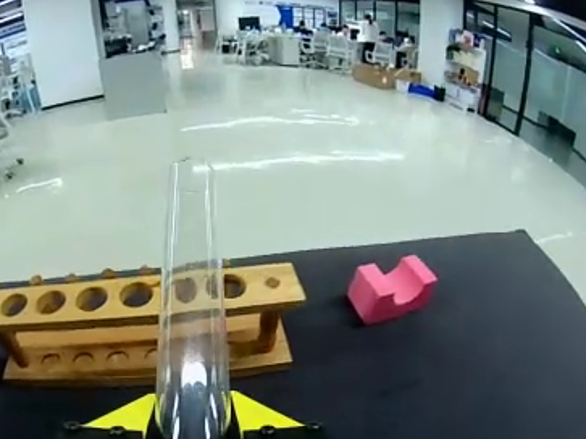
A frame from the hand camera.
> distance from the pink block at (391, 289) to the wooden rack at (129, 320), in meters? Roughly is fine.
~0.22 m
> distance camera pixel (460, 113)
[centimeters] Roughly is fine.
It's roughly 525 cm from the lens.
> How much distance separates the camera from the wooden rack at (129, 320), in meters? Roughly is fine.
0.18 m, roughly.
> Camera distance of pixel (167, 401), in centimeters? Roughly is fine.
Looks like 9 cm.
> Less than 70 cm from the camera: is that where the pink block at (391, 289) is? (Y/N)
Y.
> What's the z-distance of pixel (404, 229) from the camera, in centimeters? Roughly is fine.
Approximately 206 cm.
